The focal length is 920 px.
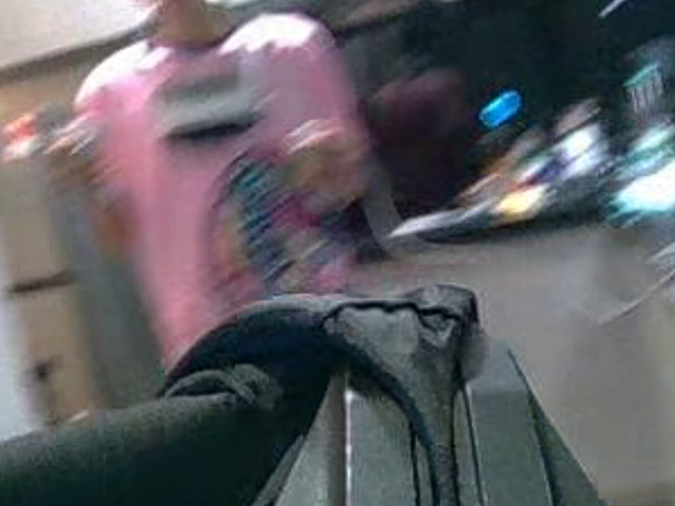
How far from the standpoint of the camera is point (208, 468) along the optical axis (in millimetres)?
106

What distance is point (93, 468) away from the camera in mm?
105

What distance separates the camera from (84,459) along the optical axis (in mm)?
105

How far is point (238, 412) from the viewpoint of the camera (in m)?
0.110

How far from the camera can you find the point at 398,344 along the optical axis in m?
0.098

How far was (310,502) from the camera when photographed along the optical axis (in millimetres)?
78

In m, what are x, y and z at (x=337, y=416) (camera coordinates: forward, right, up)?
(0.088, 0.000, -0.015)

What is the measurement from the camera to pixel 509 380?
95mm

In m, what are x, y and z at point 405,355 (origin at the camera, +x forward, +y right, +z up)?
(0.096, 0.007, -0.010)

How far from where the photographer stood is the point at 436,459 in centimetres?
8.4

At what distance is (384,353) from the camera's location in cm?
9.6
